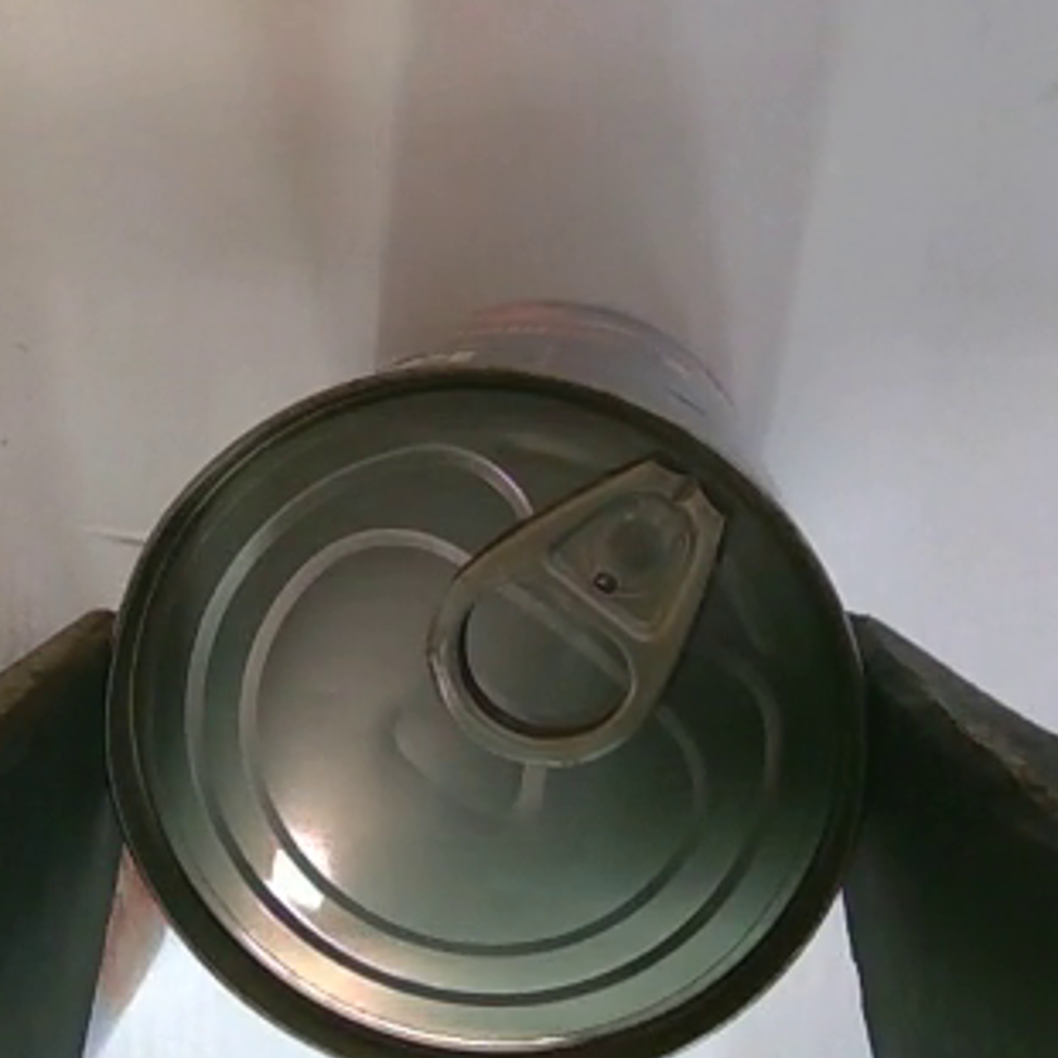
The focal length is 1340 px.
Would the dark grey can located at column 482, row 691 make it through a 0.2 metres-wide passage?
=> Yes.
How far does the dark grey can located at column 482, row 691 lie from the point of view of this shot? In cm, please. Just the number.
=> 12.7
